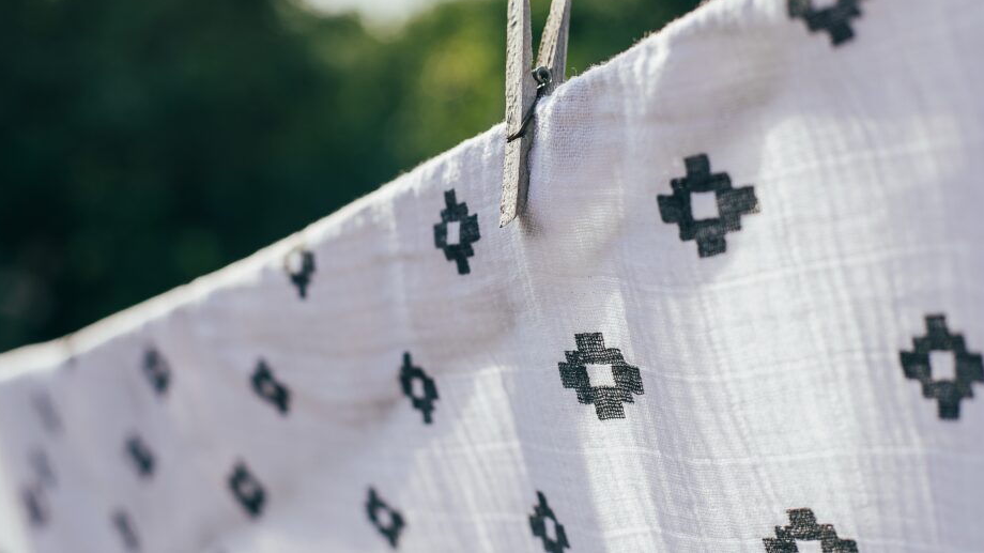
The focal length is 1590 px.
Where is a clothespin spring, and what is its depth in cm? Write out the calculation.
Pixel: (539, 91)
Edge pixels: (513, 140), (548, 68)
Apparent size = sqrt((548 - 513)^2 + (140 - 68)^2) = 80 px
Physical size ≈ 2.3 cm
Distance from the camera = focal length * physical size / apparent size = 1590 * 2.3 / 80 = 45.7 cm
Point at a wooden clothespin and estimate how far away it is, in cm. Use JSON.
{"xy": [528, 85], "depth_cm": 45.0}
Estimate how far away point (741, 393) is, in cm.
41.5
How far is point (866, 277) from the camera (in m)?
0.382
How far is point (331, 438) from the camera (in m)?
0.597
